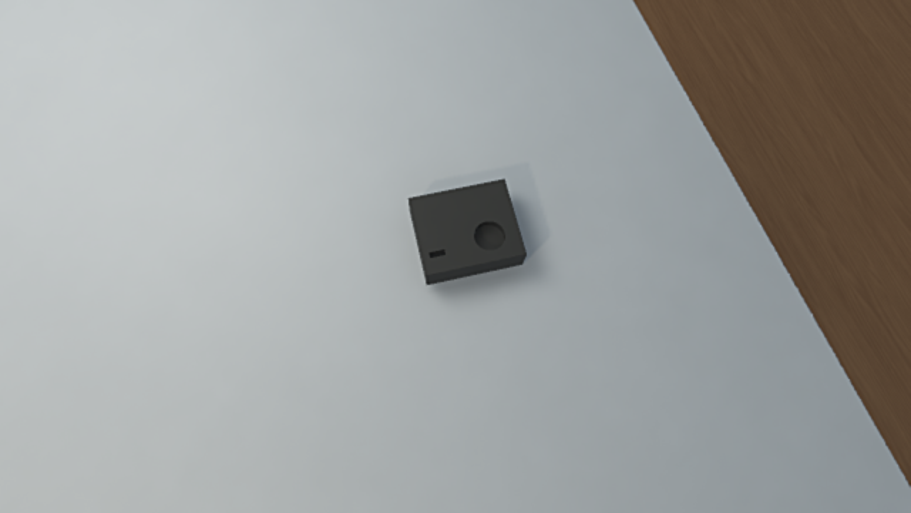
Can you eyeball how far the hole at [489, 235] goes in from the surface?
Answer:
0.7 cm
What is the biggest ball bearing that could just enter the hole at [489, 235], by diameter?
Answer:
2.2 cm
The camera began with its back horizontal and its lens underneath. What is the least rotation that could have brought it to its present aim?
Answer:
20°
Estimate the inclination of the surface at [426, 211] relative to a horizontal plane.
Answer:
0°
